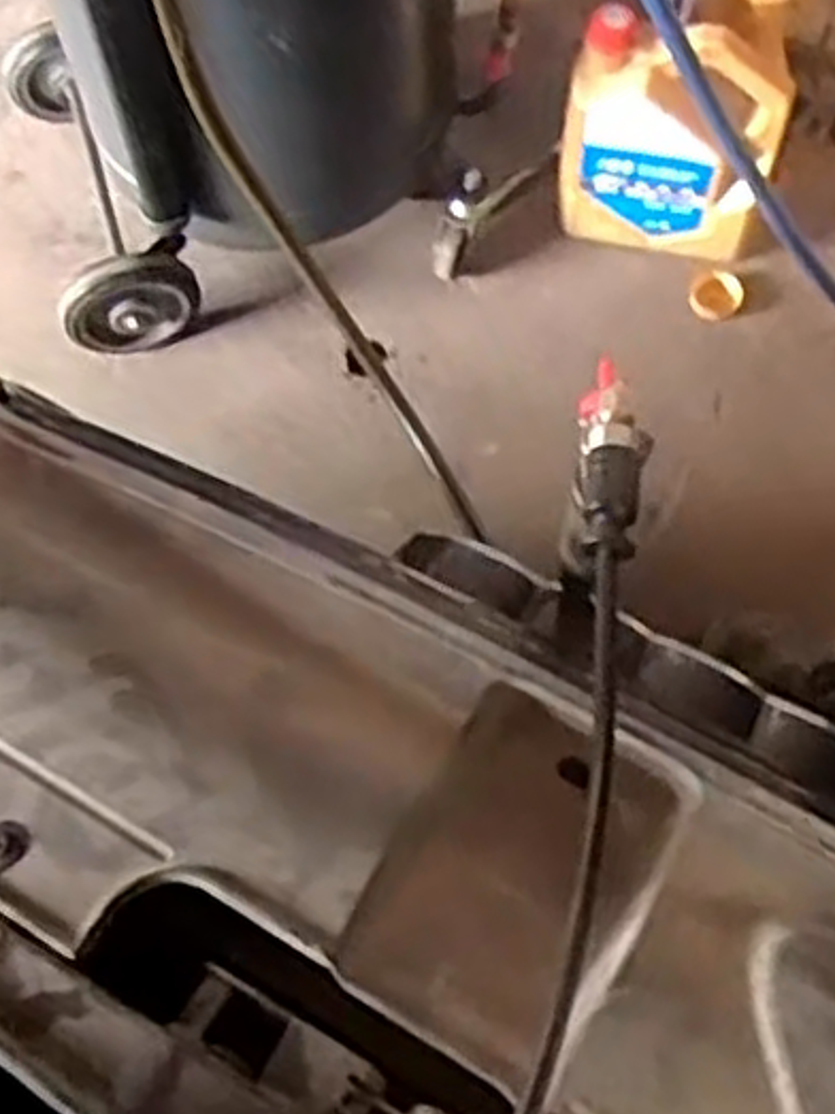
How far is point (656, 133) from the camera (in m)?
1.365
